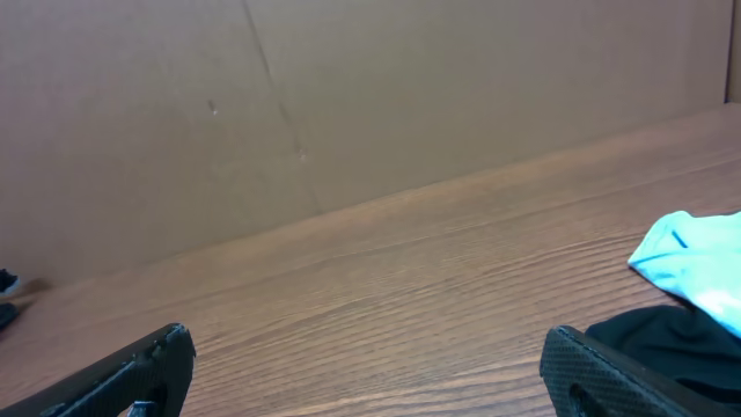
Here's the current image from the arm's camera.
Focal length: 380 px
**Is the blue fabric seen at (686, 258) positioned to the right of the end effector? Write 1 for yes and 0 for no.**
1

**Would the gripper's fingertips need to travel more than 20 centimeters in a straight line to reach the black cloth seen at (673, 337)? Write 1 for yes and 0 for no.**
1

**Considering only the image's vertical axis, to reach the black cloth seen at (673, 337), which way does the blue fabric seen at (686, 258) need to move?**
down

